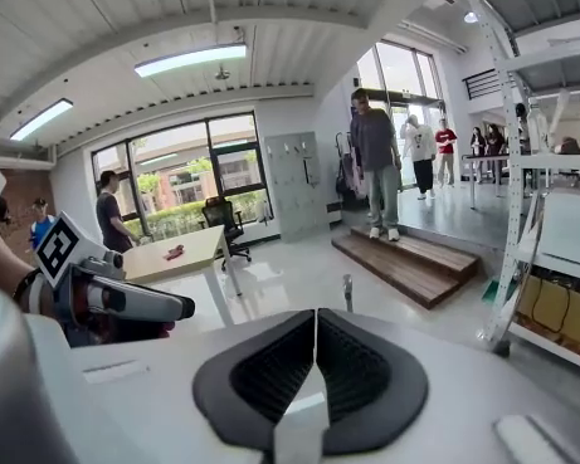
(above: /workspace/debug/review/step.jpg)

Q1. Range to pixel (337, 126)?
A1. Around 3.21 metres

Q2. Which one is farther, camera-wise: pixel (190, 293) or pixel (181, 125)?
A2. Pixel (181, 125)

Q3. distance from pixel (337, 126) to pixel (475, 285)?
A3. Around 3.34 metres

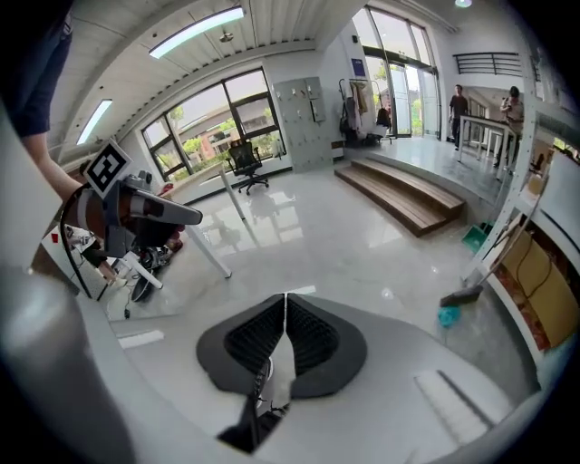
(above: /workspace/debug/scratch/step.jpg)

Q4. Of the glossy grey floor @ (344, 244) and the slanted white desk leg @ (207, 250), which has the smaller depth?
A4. The slanted white desk leg

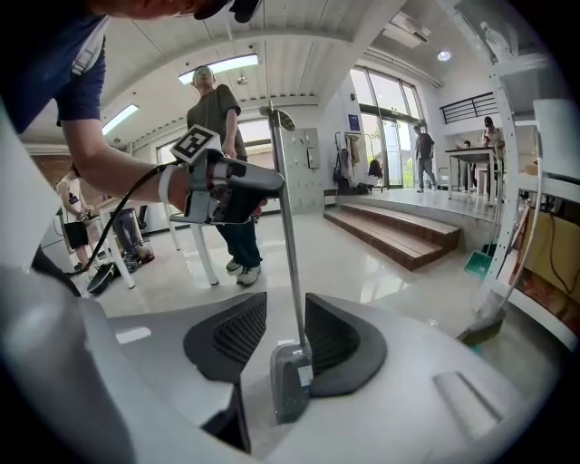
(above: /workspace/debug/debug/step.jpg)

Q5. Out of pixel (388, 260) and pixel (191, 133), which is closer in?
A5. Pixel (191, 133)

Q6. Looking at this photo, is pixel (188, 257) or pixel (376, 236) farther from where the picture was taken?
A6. Pixel (188, 257)

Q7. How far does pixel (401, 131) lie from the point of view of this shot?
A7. Around 3.07 metres

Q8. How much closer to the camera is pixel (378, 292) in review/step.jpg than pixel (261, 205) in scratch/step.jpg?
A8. 0.50 metres

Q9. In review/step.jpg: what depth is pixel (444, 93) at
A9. Around 3.48 metres

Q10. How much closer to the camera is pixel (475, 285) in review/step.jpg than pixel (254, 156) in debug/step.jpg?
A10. 2.05 metres

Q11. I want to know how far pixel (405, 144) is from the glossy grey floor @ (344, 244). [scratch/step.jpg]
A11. Around 3.03 metres

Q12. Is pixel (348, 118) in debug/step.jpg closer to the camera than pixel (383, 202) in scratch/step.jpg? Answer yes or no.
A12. No

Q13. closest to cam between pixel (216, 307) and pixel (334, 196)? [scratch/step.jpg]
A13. Pixel (216, 307)

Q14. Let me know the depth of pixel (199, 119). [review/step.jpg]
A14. Around 3.01 metres

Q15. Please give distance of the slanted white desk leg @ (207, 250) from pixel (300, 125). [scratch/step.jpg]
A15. Around 2.53 metres

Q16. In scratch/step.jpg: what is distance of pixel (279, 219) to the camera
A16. Around 1.45 metres

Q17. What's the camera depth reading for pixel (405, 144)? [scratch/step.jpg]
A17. Around 2.11 metres

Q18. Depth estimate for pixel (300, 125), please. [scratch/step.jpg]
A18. Around 2.13 metres

